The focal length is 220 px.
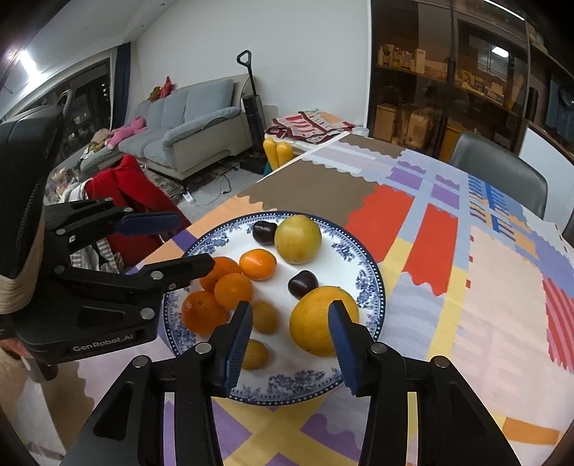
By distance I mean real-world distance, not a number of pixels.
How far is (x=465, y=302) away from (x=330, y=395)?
7.28 inches

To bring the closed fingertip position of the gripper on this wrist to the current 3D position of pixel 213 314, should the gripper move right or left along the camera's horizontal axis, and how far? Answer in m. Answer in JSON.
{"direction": "left", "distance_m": 0.066}

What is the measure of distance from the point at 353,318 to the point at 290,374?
0.222 feet

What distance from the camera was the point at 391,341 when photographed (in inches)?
6.89

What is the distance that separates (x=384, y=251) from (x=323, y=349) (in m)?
0.156

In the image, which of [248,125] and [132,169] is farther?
[248,125]

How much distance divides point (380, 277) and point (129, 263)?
50.4 centimetres

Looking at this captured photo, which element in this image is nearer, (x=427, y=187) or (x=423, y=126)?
(x=427, y=187)

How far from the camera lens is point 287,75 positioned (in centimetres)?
140.0

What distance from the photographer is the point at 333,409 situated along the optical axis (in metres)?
0.139

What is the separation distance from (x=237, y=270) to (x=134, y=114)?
4735mm

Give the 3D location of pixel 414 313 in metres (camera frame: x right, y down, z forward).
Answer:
(0.126, 0.067, 0.193)

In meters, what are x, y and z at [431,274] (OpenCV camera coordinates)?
(0.167, 0.032, 0.224)

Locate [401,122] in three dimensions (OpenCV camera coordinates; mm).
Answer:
(645, -728, 1018)

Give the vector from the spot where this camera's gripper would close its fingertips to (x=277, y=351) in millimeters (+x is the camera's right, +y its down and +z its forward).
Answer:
(-12, 52, 42)

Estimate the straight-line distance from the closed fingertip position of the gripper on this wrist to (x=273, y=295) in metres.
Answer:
0.086

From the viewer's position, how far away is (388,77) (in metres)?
0.862

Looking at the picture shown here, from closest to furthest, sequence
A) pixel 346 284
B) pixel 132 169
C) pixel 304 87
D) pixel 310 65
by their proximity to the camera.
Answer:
pixel 346 284 → pixel 132 169 → pixel 310 65 → pixel 304 87

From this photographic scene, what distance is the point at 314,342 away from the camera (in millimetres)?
145

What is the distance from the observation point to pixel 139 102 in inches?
110.85

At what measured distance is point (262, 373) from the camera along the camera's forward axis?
0.156 meters

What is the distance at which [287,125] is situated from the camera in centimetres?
125.9

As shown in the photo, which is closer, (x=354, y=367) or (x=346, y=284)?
(x=354, y=367)

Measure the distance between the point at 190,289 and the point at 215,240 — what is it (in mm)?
70

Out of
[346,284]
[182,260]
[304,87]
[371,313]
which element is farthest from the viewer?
[304,87]

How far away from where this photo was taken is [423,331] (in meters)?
0.177

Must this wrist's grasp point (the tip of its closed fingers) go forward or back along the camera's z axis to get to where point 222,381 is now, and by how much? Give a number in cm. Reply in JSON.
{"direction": "back", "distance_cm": 6.7}
